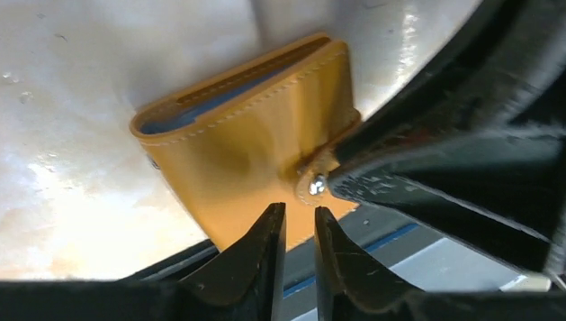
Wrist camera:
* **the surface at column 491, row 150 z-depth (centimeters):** 10.0
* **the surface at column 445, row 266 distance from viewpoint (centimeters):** 39.9
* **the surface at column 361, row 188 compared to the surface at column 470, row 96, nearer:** surface at column 470, row 96
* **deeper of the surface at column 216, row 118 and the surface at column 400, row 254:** surface at column 400, row 254
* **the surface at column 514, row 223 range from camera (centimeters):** 10.6
